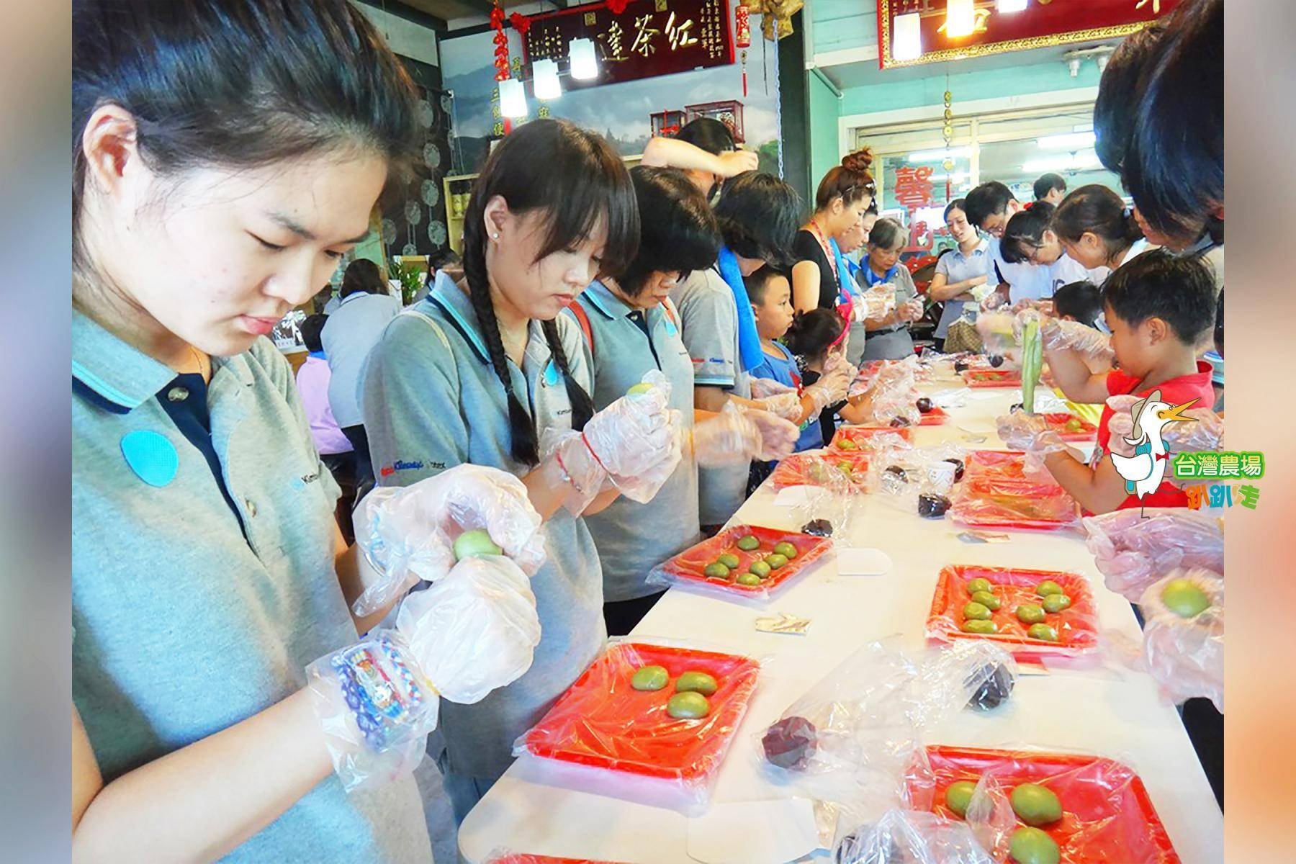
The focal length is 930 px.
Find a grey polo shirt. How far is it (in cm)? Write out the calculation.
Pixel: (469, 425)
Opposite edges: (438, 273), (512, 759)
Apparent size = √((512 - 438)² + (759 - 273)²) = 492 px
Actual size ≈ 55.8 cm
Distance = focal length × actual size / apparent size = 930 × 55.8 / 492 = 105.5 cm
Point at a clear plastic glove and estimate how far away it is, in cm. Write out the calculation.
Pixel: (434, 528)
Opposite edges: (363, 554), (529, 499)
Apparent size = √((529 - 363)² + (554 - 499)²) = 175 px
Actual size ≈ 14.5 cm
Distance = focal length × actual size / apparent size = 930 × 14.5 / 175 = 77.1 cm
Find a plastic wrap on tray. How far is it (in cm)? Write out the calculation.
Pixel: (648, 719)
Opposite edges: (513, 750), (754, 688)
Apparent size = √((754 - 513)² + (750 - 688)²) = 249 px
Actual size ≈ 26.3 cm
Distance = focal length × actual size / apparent size = 930 × 26.3 / 249 = 98.2 cm
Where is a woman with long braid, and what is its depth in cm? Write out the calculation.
Pixel: (524, 406)
Opposite edges: (461, 815), (534, 121)
Apparent size = √((534 - 461)² + (815 - 121)²) = 698 px
Actual size ≈ 81.3 cm
Distance = focal length × actual size / apparent size = 930 × 81.3 / 698 = 108.3 cm
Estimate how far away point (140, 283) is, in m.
0.604
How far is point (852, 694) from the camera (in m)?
0.969
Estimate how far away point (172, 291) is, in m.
0.606
